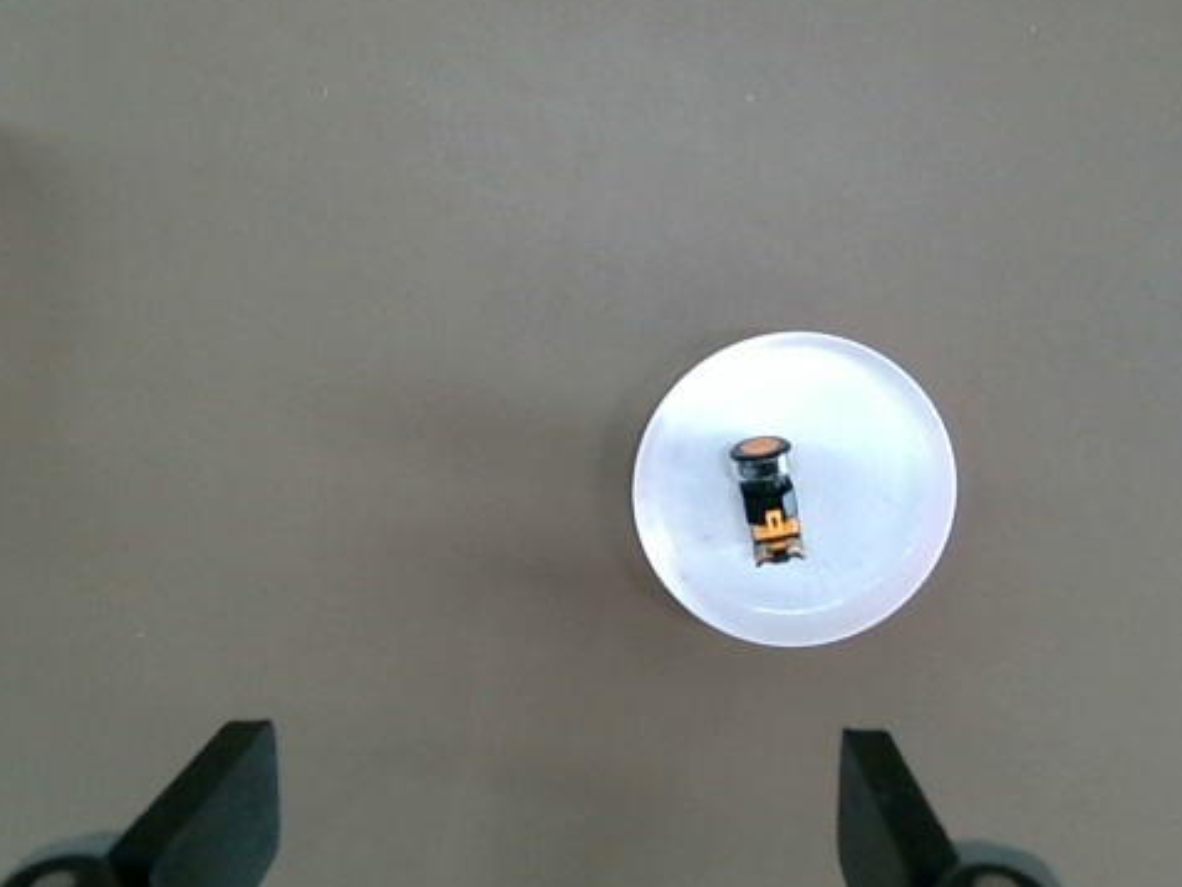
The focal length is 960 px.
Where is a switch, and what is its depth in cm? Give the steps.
Location: (769, 499)
Endpoints: (758, 436), (775, 562)
Apparent size = sqrt((775 - 758)**2 + (562 - 436)**2) = 127 px
Physical size ~ 7.2 cm
Distance from the camera = focal length * physical size / apparent size = 960 * 7.2 / 127 = 54.4 cm
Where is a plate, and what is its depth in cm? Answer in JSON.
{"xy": [888, 452], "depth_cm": 55.9}
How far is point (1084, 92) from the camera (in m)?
0.533
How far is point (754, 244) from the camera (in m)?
0.551
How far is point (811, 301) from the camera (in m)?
0.554
